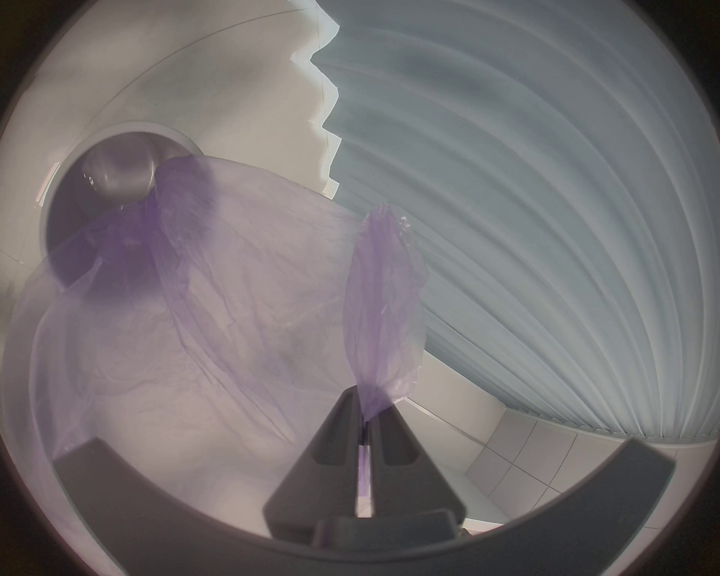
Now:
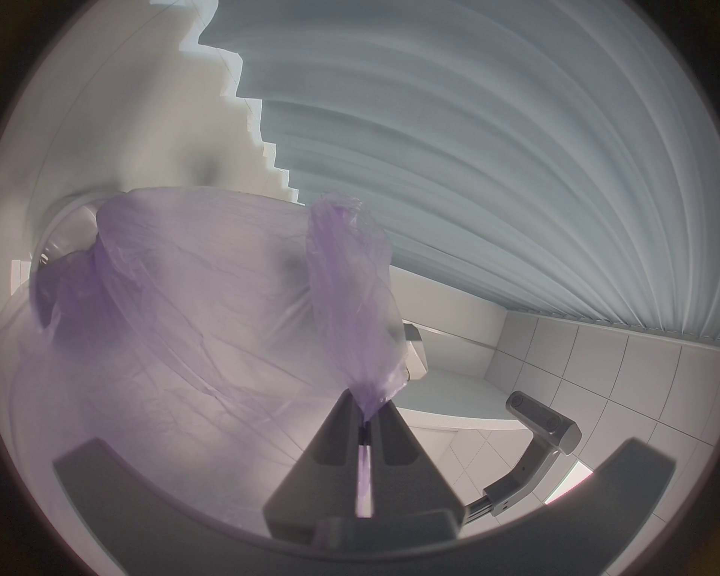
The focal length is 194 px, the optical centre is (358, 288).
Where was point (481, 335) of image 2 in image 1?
[474, 429]
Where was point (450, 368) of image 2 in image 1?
[432, 455]
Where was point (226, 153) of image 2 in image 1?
[293, 174]
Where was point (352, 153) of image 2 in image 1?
[407, 215]
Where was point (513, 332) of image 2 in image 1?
[508, 431]
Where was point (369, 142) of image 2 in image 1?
[425, 210]
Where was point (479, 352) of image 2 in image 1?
[467, 445]
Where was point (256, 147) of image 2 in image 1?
[321, 180]
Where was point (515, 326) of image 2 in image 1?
[511, 426]
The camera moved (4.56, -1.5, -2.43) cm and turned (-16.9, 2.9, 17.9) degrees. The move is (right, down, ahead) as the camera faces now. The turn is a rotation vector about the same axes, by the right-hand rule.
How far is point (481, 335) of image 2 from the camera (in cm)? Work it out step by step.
Same point in image 1: (474, 429)
Lens distortion: too large to triangulate
Depth by eye ≈ 238.4 cm
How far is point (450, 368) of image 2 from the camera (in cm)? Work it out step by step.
Same point in image 1: (432, 455)
Lens distortion: too large to triangulate
Depth by eye ≈ 244.4 cm
